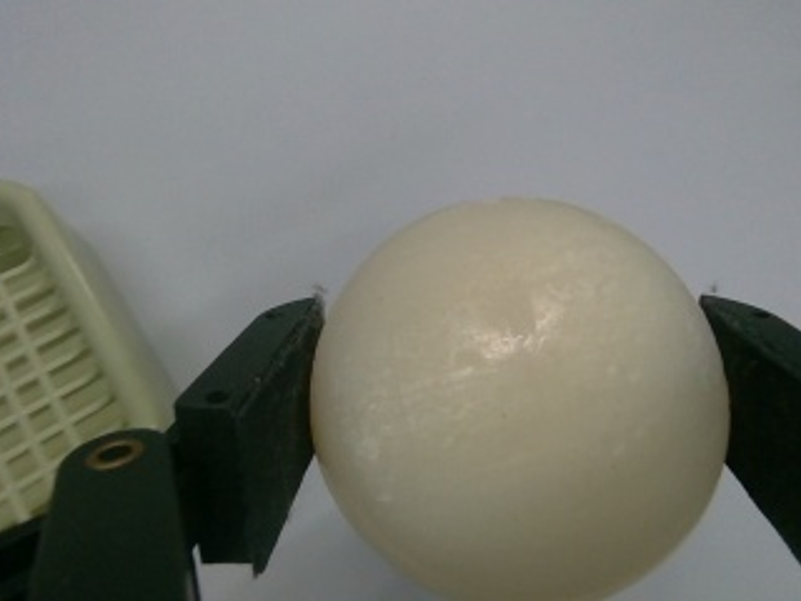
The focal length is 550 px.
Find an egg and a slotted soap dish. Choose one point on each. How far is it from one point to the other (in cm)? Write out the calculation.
Egg: at (521, 404), depth ≈ 7.2 cm
Slotted soap dish: at (41, 371), depth ≈ 15.7 cm
Offset across the image ≈ 12.9 cm
Depth offset = 15.7 - 7.2 = 8.5 cm
Total distance = sqrt(offset across the image^2 + depth offset^2) = sqrt(12.9^2 + 8.5^2) = 15.4 cm
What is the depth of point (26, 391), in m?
0.154
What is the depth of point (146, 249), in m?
0.201
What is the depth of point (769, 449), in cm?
7.8
